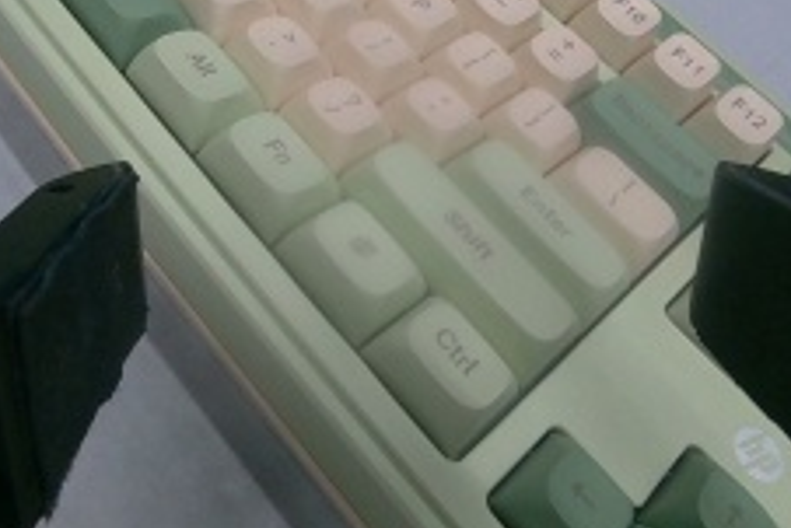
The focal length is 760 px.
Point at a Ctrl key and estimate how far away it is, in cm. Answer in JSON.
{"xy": [449, 382], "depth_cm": 12.2}
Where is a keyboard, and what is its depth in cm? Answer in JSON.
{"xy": [425, 124], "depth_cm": 15.3}
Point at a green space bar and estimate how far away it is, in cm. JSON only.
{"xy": [120, 1], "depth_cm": 14.8}
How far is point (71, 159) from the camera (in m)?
0.152
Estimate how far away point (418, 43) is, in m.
0.170
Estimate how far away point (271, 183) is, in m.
0.133
